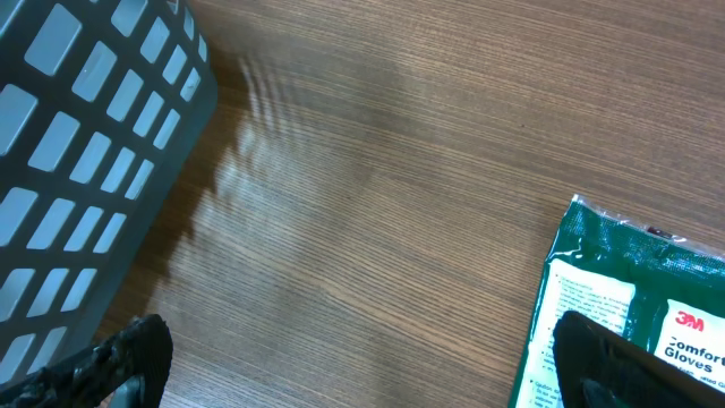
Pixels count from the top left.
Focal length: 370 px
How distant is the glove package at pixel <634, 306> from the surface at <233, 370> in centimeters? 26.5 cm
For this image, is the glove package at pixel <634, 306> less than 55 cm away from the camera? (Y/N) Y
Is the surface at <657, 17> in front of the surface at <233, 370>, as seen from the camera? (Y/N) N
I'm trying to tell which is farther from the camera, the surface at <496, 262> or the surface at <109, 372>. the surface at <496, 262>
